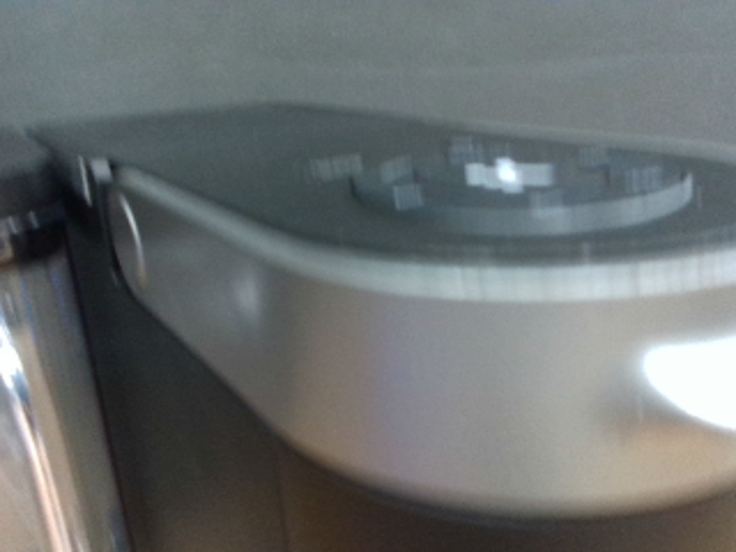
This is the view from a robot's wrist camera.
**Question:** Looking at this photo, what's the depth of point <348, 279>, in inches?
**Answer:** 4.0

**Question:** What's the depth of point <88, 447> in this frame, in inches?
**Answer:** 9.1

**Question:** How far is point <541, 123> away from point <297, 518>, in inches?
**Answer:** 18.2

**Question:** Next, the distance between point <164, 405> and point <348, 279>. (Unit: inches)
**Answer:** 4.1

**Question:** What distance separates point <297, 518> from the camera, in inches?
**Answer:** 5.1

**Question:** Depth reading at point <541, 123>, in inches?
**Answer:** 21.2

